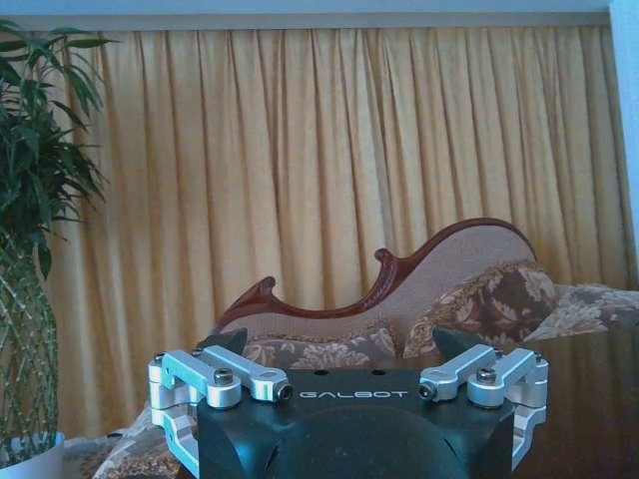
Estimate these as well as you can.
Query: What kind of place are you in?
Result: I'm indoors, in what looks like a living room.
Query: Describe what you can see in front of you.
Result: A sofa with a carved wooden frame and floral cushions stands in front of long, pleated gold curtains. A tall leafy plant with woven stems grows in a white pot on the left. My black and silver gripper, marked GALBOT, is at the bottom of the view.
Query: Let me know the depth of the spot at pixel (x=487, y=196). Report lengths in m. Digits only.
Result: 2.56
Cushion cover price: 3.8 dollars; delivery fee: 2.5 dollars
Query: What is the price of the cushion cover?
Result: 3.8 dollars
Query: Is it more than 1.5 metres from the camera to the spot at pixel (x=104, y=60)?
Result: Yes
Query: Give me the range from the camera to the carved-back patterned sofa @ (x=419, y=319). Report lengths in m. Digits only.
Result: 1.67
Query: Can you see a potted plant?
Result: Yes, on the left.
